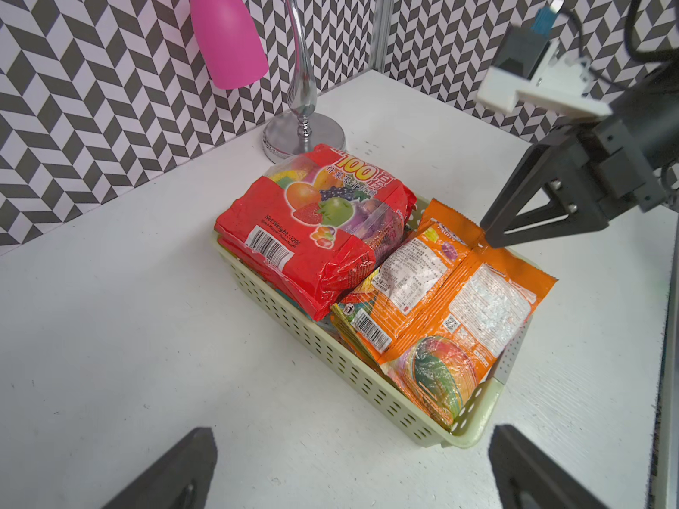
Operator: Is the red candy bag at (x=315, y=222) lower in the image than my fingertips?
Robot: No.
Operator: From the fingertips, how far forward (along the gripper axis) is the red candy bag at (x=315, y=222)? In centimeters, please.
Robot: 20.4 cm more.
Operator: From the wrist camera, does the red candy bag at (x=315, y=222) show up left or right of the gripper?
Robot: Left, I think.
